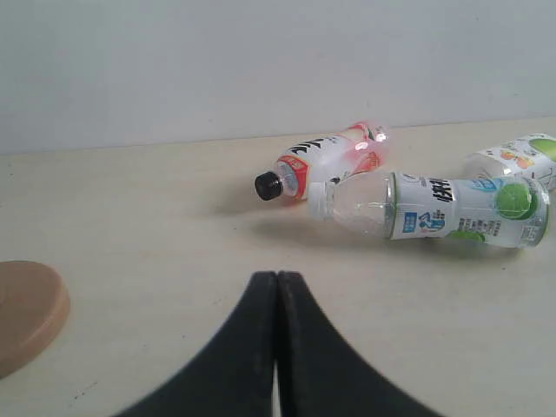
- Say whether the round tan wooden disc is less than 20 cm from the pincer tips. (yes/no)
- no
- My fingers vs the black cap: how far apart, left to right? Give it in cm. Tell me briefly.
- The lateral offset of the black cap from the gripper fingertips is 1.1 cm left.
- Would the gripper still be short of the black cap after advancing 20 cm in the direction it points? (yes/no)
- yes
